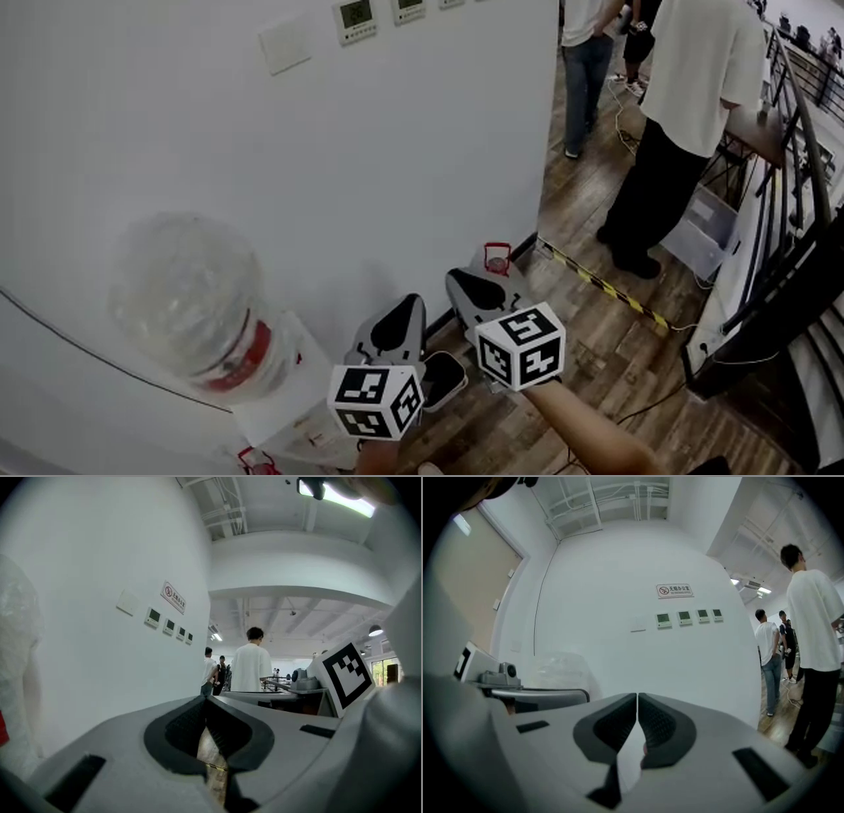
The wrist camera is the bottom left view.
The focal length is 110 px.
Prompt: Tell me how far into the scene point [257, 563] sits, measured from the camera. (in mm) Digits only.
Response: 1185

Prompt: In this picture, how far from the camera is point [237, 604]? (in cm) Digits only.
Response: 355.1

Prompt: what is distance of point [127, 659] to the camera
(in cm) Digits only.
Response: 37.8

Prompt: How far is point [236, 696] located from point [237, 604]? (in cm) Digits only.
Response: 384.3

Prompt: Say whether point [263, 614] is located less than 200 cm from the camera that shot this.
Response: no

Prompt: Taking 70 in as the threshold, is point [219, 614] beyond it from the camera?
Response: yes

